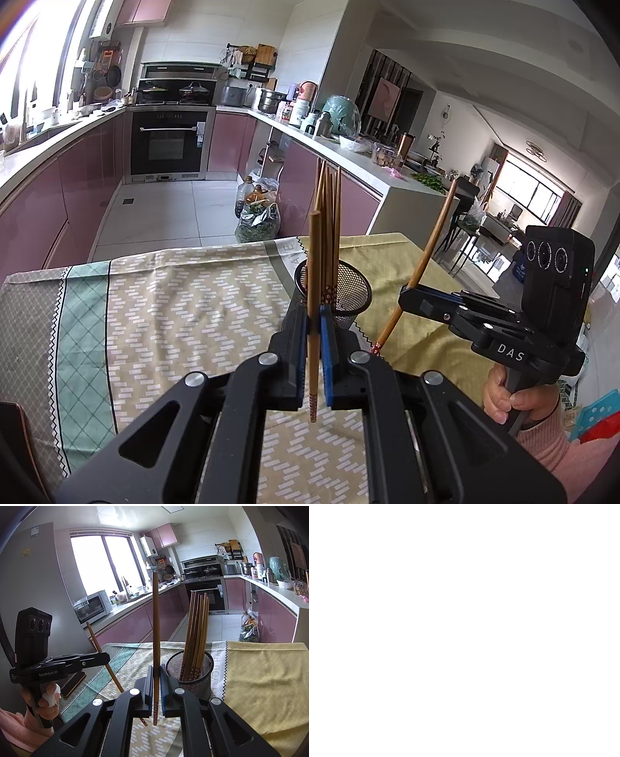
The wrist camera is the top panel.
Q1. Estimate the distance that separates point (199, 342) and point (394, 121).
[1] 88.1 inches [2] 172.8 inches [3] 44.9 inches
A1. 2

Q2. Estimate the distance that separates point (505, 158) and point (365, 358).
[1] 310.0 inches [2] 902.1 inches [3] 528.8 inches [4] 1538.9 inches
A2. 1

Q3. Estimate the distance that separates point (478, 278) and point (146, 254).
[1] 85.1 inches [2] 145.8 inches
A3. 2

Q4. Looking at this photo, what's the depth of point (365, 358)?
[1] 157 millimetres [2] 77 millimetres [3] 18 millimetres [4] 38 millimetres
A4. 2

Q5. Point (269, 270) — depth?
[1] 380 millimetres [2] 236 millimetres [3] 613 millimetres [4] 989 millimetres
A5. 1

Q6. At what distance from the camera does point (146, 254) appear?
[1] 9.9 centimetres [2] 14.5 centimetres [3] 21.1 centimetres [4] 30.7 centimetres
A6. 4

